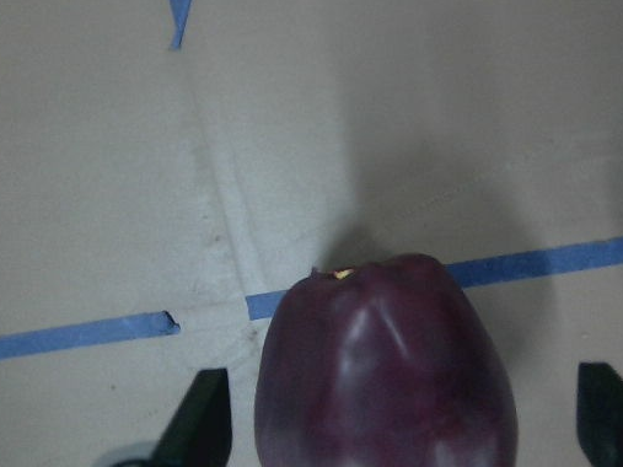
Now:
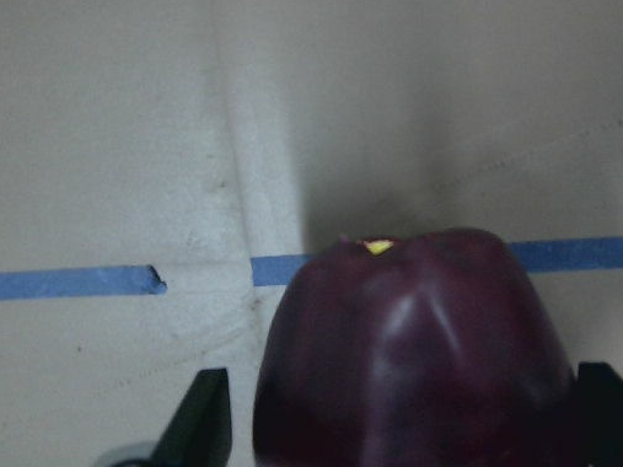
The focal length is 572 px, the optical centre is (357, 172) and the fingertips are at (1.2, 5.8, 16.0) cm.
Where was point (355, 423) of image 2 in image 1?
[328, 412]
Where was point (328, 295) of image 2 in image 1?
[304, 315]
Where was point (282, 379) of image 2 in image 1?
[272, 386]
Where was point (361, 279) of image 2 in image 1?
[328, 300]
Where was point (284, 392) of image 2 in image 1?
[274, 396]
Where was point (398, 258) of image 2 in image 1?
[355, 281]
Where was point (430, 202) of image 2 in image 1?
[384, 236]
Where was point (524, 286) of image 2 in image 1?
[456, 295]
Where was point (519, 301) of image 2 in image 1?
[452, 306]
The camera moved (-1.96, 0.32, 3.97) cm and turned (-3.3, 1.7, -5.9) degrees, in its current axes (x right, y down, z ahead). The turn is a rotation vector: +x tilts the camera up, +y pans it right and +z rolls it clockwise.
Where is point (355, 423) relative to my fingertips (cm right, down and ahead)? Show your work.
Same point in image 1: (328, 412)
Lens distortion: small
Corrected for the turn = (328, 412) rotated by (3.3, -1.7, 5.9) degrees = (289, 370)
Parallax in x = 289 - 355 = -66 px
Pixels from centre = 289 - 357 = -68 px
Depth = (focal length * move right - pixels from centre * move ahead) / parallax = (572 * (-1.96) - (-68) * 3.97) / (-66) = (-1121.12 - (-269.96)) / (-66) = -851.16 / (-66) = 12.9 cm
Right of the camera = (x - centre x) * depth / focal length = (355 - 357) * 12.9 / 572 = 0.0 cm
Down from the camera = (y - centre y) * depth / focal length = (423 - 172) * 12.9 / 572 = 5.7 cm
From the fingertips = (right, down, depth) - fingertips = (0.0, 5.7, 12.9) - (1.2, 5.8, 16.0) = (-1.2, -0.1, -3.1) cm
Between the fingers? maybe
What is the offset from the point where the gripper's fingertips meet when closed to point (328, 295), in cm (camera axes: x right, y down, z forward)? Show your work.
Same point in image 1: (304, 315)
Lens distortion: small
Corrected for the turn = (304, 315) rotated by (3.3, -1.7, 5.9) degrees = (275, 274)
Parallax in x = 275 - 328 = -53 px
Pixels from centre = 275 - 357 = -82 px
Depth = (focal length * move right - pixels from centre * move ahead) / parallax = (572 * (-1.96) - (-82) * 3.97) / (-53) = (-1121.12 - (-325.54)) / (-53) = -795.58 / (-53) = 15.0 cm
Right of the camera = (x - centre x) * depth / focal length = (328 - 357) * 15.0 / 572 = -0.8 cm
Down from the camera = (y - centre y) * depth / focal length = (295 - 172) * 15.0 / 572 = 3.2 cm
From the fingertips = (right, down, depth) - fingertips = (-0.8, 3.2, 15.0) - (1.2, 5.8, 16.0) = (-2.0, -2.6, -1.0) cm
Between the fingers? no
